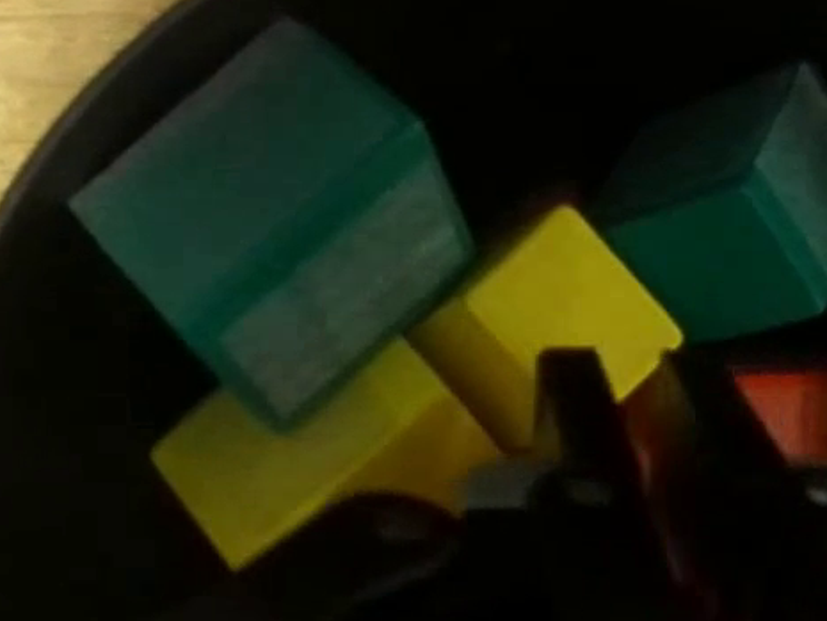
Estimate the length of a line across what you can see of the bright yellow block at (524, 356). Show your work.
Actual size ~ 3.1 cm
Edge pixels: (468, 406), (625, 269)
Size in the image = sqrt((625 - 468)**2 + (406 - 269)**2) = 208 px
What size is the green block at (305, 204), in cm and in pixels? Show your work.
Actual size ~ 4.0 cm
Edge pixels: (170, 323), (411, 112)
Size in the image = sqrt((411 - 170)**2 + (323 - 112)**2) = 320 px
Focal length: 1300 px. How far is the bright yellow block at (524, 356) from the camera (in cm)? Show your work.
Depth = focal length * actual size / size in the image = 1300 * 3.1 / 208 = 19.4 cm
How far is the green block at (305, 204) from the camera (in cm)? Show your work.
Depth = focal length * actual size / size in the image = 1300 * 4.0 / 320 = 16.2 cm
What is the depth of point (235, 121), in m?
0.168
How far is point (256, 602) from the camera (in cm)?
10.8
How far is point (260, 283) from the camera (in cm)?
16.3
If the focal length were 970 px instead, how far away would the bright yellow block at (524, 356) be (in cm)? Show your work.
Depth = focal length * actual size / size in the image = 970 * 3.1 / 208 = 14.5 cm
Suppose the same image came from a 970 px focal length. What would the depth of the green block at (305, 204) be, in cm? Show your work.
Depth = focal length * actual size / size in the image = 970 * 4.0 / 320 = 12.1 cm
